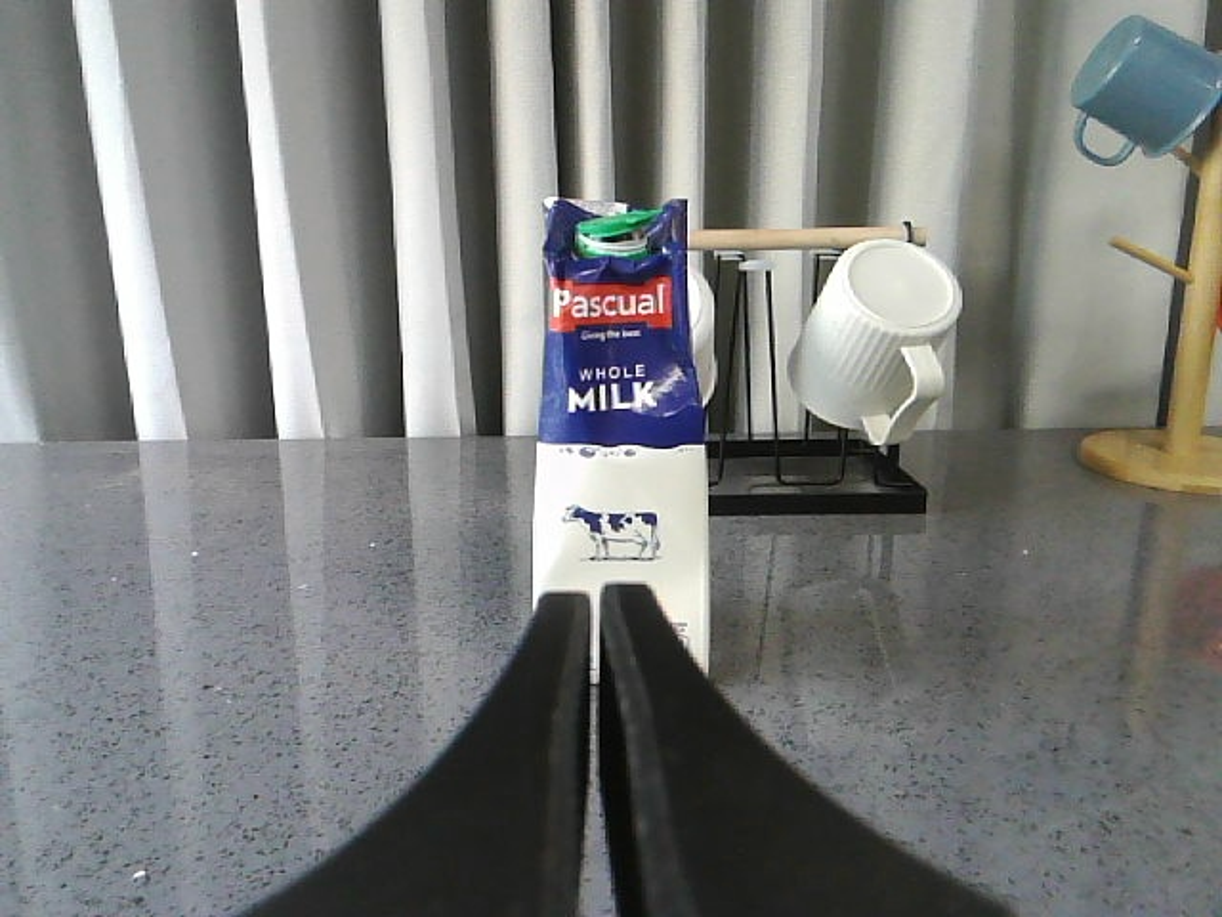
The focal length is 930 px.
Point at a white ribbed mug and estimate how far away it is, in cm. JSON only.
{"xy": [877, 339], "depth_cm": 53.5}
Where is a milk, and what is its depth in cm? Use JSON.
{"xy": [615, 436], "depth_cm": 36.0}
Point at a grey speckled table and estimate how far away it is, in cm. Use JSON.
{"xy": [251, 633], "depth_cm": 45.3}
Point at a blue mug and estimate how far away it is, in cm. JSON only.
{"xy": [1144, 81], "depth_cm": 60.9}
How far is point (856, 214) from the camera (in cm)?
78.6
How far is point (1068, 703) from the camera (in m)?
0.39
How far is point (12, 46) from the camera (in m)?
0.74
